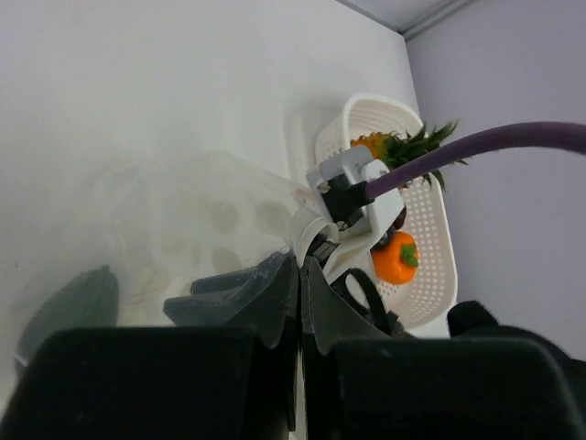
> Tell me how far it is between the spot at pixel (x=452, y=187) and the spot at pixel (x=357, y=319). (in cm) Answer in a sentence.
A string stretched from the spot at pixel (x=452, y=187) to the spot at pixel (x=357, y=319) would measure 80.1 centimetres.
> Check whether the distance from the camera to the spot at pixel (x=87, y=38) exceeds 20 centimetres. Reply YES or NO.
YES
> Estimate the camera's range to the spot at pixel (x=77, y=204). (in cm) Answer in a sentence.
From the viewpoint of this photo, the spot at pixel (x=77, y=204) is 32.8 centimetres away.
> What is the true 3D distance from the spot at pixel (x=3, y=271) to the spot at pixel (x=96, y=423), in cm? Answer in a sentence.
The estimated distance from the spot at pixel (x=96, y=423) to the spot at pixel (x=3, y=271) is 33.8 centimetres.
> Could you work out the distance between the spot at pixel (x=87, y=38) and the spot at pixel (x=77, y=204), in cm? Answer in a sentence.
distance from the spot at pixel (x=87, y=38) to the spot at pixel (x=77, y=204) is roughly 17.4 centimetres
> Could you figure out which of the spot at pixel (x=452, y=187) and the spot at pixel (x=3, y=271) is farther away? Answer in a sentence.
Comparing the spot at pixel (x=452, y=187) with the spot at pixel (x=3, y=271), the object at greater depth is the spot at pixel (x=452, y=187).
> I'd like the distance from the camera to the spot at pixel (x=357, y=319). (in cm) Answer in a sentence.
In this image, the depth of the spot at pixel (x=357, y=319) is roughly 8.6 centimetres.
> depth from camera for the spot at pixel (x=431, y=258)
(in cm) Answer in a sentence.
In camera coordinates, the spot at pixel (x=431, y=258) has a depth of 63.2 centimetres.
